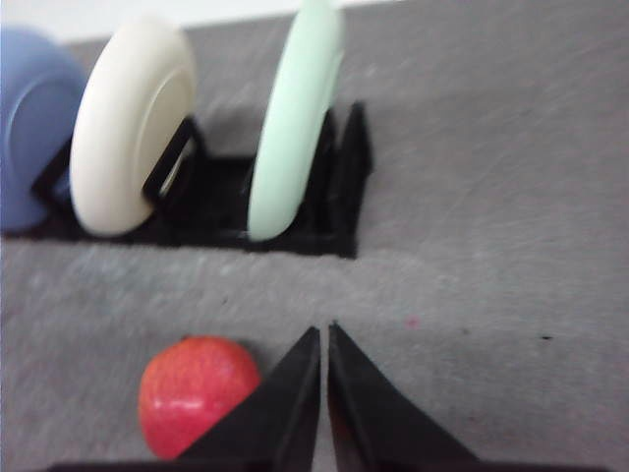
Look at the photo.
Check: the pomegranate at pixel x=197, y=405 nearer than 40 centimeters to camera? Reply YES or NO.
YES
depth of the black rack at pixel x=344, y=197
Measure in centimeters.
approx. 35 centimeters
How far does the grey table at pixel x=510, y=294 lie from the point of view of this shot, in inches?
approx. 13 inches
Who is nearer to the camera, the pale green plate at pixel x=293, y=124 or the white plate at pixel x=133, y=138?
the pale green plate
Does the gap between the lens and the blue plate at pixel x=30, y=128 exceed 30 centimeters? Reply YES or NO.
YES
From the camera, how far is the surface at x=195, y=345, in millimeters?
approx. 286 millimeters
